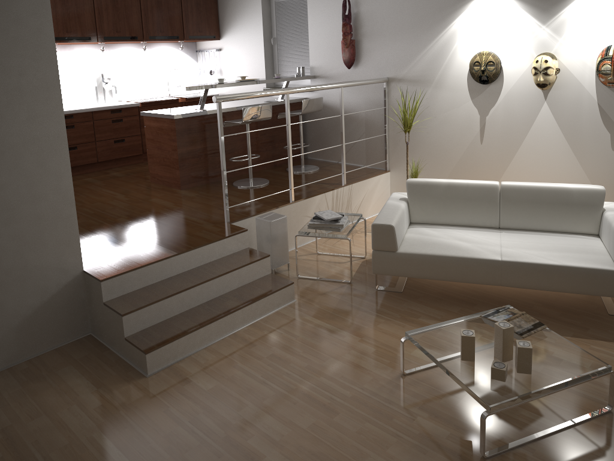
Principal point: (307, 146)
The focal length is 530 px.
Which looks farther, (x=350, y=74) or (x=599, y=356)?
(x=350, y=74)

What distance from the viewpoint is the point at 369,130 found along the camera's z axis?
19.9ft

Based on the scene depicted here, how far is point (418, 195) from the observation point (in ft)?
14.1

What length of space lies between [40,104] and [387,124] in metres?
3.66

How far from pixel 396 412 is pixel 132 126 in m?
5.23

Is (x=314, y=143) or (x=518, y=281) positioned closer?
(x=518, y=281)

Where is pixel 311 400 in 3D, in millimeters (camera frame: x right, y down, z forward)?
(24, 1341, 2773)

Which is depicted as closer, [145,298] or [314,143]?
[145,298]

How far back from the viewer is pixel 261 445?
2470 mm

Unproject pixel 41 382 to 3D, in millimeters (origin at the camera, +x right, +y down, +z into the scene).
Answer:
(-1534, 1361, 3036)

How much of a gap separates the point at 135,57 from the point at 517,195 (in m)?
5.54

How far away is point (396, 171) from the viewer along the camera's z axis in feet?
19.3

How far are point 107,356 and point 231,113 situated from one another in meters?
3.11

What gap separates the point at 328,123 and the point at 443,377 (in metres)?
3.93

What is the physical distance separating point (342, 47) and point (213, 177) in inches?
82.0

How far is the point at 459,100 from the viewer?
17.1 feet

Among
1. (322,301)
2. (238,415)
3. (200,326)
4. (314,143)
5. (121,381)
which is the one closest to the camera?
(238,415)

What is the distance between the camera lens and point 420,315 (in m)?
3.61

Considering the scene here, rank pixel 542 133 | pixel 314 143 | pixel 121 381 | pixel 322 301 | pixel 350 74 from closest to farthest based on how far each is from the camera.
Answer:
1. pixel 121 381
2. pixel 322 301
3. pixel 542 133
4. pixel 350 74
5. pixel 314 143

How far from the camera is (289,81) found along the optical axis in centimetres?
704

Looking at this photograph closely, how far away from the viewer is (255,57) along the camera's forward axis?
7.24m

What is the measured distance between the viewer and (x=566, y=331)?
3.33m

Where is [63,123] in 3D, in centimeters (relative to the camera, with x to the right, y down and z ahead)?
(-153, -14, 330)
